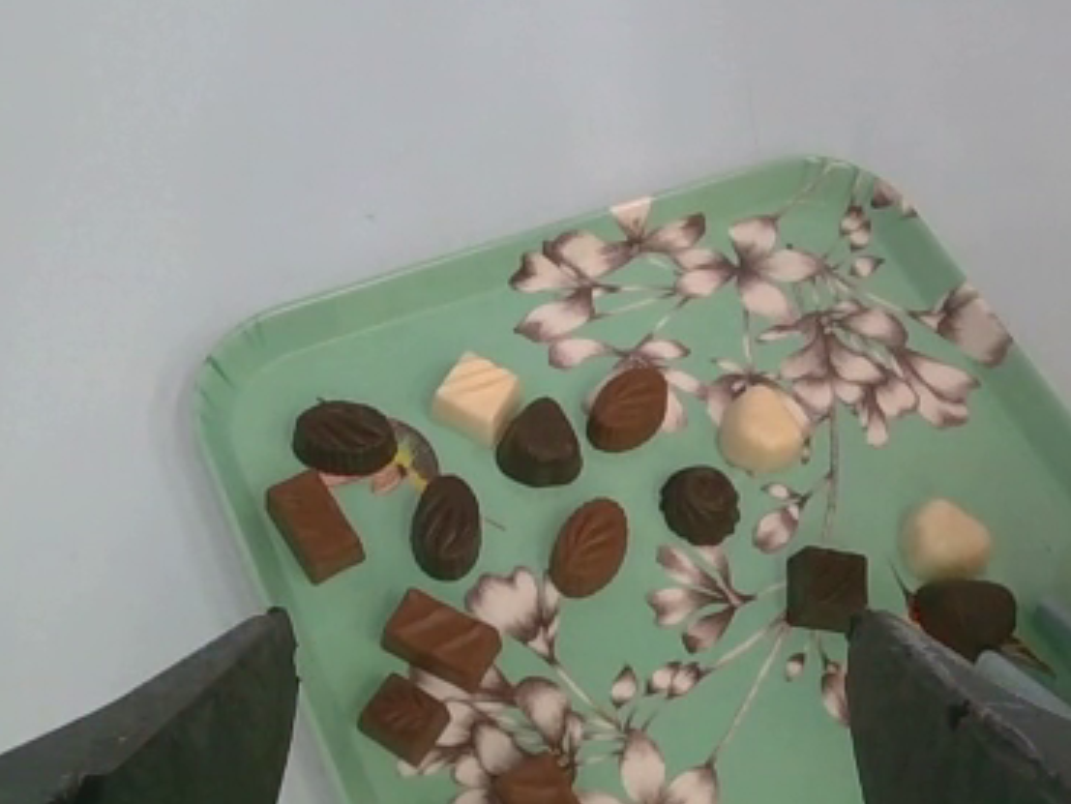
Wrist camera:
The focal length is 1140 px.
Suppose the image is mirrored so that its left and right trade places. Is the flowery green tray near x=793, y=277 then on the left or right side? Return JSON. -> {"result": "left"}
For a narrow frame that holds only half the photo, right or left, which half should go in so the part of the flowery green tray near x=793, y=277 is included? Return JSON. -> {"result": "right"}
